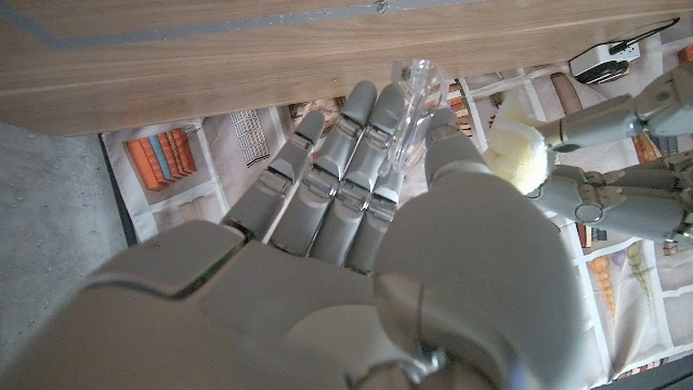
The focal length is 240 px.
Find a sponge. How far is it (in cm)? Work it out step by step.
Location: (515, 155)
Edges: (494, 123), (545, 178)
Apparent span = sqrt((545 - 494)^2 + (178 - 123)^2) = 75 px
True span: about 5.1 cm
Depth = focal length * true span / apparent span = 240 * 5.1 / 75 = 16.3 cm
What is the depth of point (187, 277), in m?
0.056
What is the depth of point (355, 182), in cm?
11.9
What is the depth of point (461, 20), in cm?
41.8
